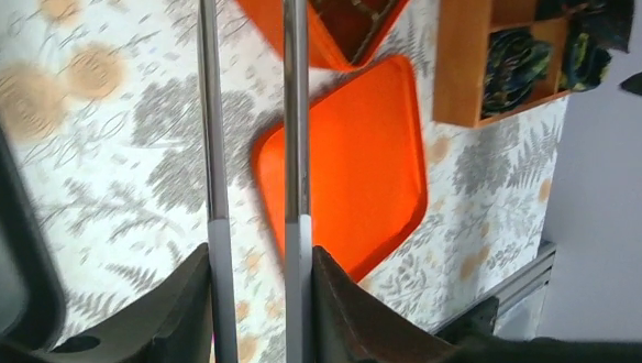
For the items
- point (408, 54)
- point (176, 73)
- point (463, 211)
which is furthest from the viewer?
point (463, 211)

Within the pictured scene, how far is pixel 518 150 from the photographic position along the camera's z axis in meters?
0.66

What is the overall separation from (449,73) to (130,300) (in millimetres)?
349

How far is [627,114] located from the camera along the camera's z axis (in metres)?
0.75

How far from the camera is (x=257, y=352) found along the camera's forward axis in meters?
0.40

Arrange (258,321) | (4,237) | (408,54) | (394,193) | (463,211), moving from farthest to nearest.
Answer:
(463,211) > (394,193) > (408,54) > (258,321) > (4,237)

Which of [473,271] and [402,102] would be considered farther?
[473,271]

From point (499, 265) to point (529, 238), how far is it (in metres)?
0.09

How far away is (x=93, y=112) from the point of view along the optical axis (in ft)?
0.82

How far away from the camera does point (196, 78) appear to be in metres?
0.29

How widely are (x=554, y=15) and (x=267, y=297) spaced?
38.3 cm

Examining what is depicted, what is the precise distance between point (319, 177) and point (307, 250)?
0.27 m

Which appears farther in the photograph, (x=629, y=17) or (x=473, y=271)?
(x=473, y=271)

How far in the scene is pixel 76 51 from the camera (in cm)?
23.7

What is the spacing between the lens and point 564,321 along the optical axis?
89.7 centimetres

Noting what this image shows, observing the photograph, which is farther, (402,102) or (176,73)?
(402,102)

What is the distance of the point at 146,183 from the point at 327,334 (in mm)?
218

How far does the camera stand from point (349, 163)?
41.3 cm

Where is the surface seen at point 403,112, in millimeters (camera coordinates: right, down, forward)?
(76, -64, 453)

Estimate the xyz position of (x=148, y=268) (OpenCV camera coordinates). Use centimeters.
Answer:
(-11.4, 5.8, 30.1)

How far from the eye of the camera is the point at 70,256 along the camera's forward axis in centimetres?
26.1

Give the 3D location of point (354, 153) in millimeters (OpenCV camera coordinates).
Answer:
(28, -24, 416)

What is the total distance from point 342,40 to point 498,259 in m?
0.50
